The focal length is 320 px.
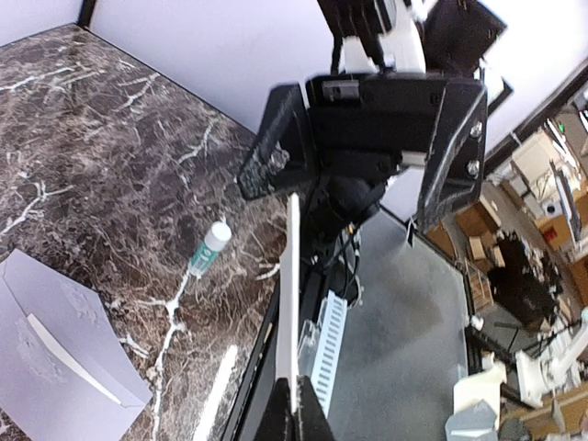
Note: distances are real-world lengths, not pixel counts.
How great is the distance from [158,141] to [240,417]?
42.7 cm

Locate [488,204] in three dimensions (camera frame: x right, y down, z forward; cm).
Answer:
(234.0, -20.2, 313.5)

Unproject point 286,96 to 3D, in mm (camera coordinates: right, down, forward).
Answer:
(0, -74, 177)

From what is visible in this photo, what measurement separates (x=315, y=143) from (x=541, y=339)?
13.038ft

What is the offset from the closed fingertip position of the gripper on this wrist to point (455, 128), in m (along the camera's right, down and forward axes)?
(0.068, -0.093, 0.023)

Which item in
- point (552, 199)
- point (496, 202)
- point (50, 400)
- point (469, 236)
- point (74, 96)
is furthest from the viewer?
point (496, 202)

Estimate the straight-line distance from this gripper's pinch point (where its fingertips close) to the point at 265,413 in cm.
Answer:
2.5

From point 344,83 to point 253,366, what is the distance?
1.052 ft

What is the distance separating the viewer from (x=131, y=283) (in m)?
0.330

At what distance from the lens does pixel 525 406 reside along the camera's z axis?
0.606m

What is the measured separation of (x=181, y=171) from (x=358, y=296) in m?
0.359

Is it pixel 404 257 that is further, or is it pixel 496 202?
pixel 496 202

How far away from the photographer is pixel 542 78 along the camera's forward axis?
0.453 meters

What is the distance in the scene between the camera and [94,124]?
0.425 metres

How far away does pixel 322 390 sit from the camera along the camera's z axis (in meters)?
0.375

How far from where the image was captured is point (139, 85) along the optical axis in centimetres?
53.8

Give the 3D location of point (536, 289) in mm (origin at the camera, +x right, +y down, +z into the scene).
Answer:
(2674, 726, 2584)

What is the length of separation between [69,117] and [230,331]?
41.0 centimetres

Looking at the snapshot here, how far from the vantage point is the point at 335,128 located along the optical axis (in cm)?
19.8

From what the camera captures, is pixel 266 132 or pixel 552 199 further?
pixel 552 199

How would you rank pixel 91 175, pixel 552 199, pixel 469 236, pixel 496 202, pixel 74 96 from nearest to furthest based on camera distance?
1. pixel 91 175
2. pixel 74 96
3. pixel 552 199
4. pixel 469 236
5. pixel 496 202

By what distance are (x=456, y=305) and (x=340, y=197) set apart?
0.480m

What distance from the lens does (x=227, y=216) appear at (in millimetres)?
473

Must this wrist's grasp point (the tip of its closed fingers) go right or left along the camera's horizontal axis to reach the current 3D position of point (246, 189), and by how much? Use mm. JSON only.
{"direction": "left", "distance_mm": 22}

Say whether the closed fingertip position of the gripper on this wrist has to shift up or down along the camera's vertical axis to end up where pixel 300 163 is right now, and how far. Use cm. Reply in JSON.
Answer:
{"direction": "up", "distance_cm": 9.1}

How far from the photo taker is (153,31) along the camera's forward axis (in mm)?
606
